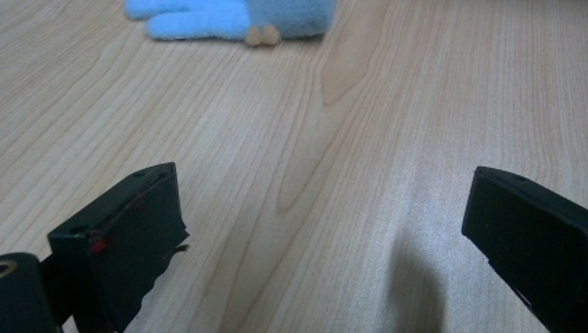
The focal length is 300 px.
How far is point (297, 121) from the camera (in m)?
0.142
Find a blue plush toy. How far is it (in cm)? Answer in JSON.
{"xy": [254, 21], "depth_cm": 16.2}
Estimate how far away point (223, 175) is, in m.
0.127
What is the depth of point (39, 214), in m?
0.119
